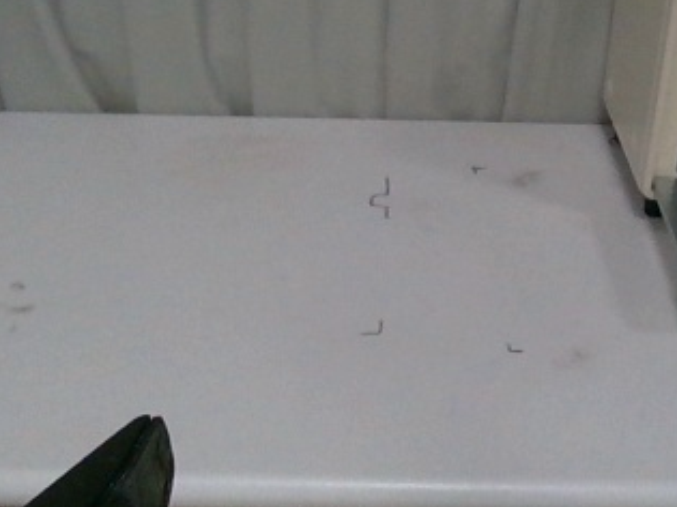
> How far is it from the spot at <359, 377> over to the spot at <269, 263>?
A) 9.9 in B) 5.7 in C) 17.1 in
B
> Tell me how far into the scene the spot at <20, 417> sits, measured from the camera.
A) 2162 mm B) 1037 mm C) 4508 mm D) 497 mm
D
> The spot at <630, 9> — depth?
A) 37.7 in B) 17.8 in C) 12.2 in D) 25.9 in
D
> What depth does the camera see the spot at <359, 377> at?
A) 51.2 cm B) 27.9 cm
A
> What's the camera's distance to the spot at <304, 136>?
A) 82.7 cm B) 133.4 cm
A
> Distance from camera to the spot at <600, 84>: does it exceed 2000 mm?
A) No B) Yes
A
